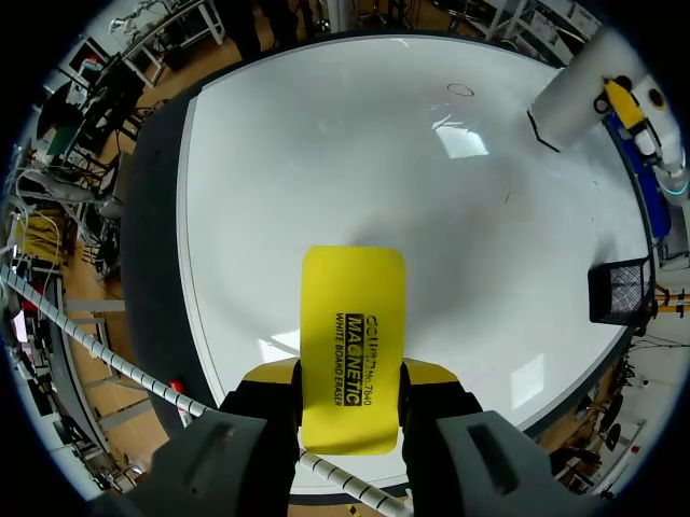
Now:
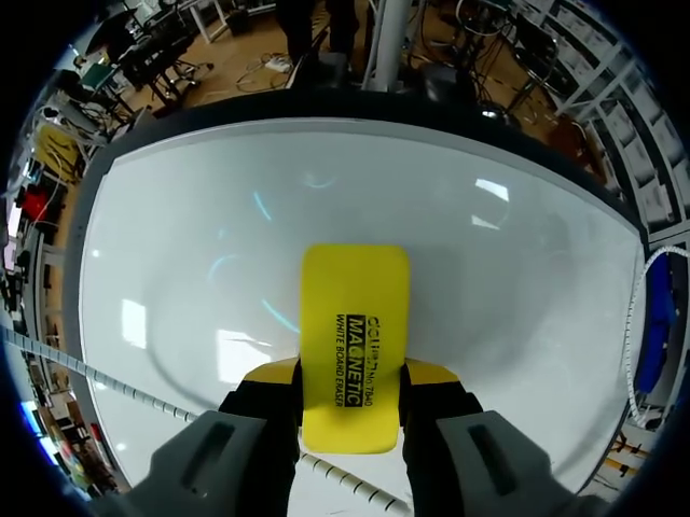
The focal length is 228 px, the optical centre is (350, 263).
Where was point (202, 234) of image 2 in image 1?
[348, 68]
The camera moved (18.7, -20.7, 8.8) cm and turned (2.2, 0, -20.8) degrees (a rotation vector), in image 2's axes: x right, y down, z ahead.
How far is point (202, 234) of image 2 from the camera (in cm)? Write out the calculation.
In image 1: (348, 68)
Lens distortion: too large to triangulate
Estimated depth ≈ 13.2 cm
